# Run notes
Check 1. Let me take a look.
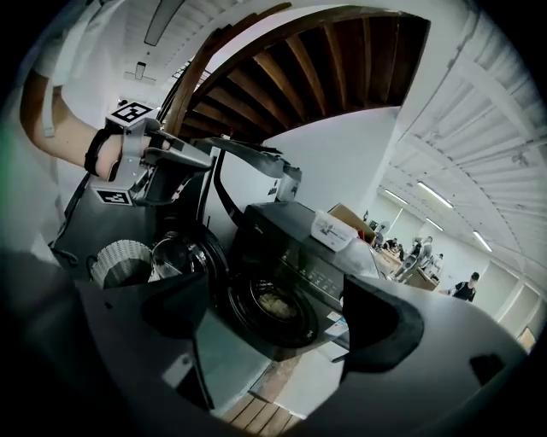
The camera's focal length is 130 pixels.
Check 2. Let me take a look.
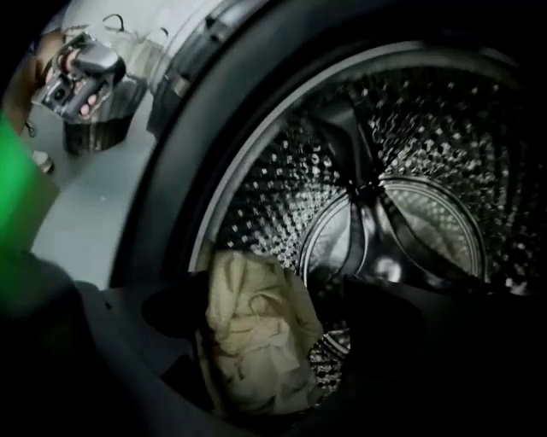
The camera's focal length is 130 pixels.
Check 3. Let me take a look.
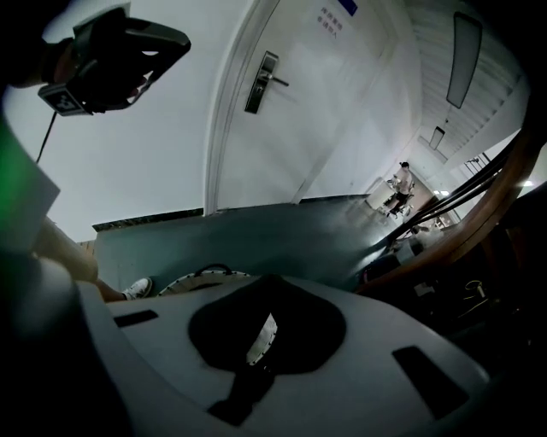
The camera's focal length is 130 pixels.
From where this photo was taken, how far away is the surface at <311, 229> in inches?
56.8in
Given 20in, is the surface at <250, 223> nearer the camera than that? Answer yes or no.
no
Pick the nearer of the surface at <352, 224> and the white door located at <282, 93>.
the white door located at <282, 93>
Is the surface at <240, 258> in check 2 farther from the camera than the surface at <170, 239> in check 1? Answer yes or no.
no
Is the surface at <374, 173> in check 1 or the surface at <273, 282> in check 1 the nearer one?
the surface at <273, 282> in check 1
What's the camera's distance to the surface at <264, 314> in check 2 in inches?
5.7in
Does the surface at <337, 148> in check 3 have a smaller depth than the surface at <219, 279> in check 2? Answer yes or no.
no
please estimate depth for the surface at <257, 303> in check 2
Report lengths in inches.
6.2in
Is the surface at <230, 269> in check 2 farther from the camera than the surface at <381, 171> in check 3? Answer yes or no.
no
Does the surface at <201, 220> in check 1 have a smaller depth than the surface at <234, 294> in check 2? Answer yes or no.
no
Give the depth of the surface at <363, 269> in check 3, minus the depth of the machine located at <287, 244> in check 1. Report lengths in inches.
36.3in
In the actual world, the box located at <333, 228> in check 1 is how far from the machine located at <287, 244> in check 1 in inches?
6.7in
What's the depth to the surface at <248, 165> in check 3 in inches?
35.9in
